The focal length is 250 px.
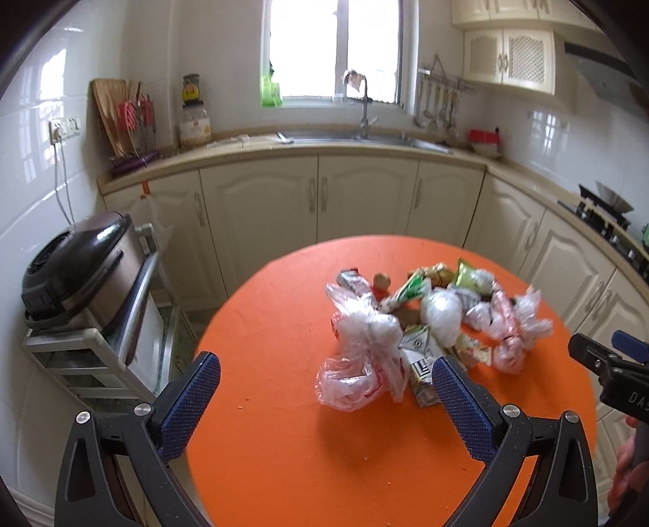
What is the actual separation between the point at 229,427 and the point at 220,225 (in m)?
0.70

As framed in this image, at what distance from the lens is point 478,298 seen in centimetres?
35.2

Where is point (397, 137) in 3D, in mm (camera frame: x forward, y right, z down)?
(1192, 389, -769)

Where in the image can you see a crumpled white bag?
(440, 312)

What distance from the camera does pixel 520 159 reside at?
112.6cm

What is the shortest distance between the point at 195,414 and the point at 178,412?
12 mm

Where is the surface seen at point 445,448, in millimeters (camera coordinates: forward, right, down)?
(229, 142, 201)

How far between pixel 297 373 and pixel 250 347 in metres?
0.08

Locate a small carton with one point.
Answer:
[422, 365]

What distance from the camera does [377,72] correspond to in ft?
3.47

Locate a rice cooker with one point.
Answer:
[77, 272]

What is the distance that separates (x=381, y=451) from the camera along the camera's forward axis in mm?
235

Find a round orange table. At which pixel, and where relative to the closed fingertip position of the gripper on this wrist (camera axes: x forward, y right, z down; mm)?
[284,426], offset (127, -47, 134)

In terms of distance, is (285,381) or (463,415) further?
(285,381)

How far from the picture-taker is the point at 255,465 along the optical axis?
0.708 feet

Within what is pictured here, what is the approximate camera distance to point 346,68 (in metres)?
1.00

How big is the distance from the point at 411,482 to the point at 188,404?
26.1 centimetres

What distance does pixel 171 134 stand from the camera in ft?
2.70

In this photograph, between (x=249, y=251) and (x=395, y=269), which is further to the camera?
(x=249, y=251)

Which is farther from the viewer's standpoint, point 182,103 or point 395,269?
point 182,103

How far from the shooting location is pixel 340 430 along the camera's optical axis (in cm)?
25.5
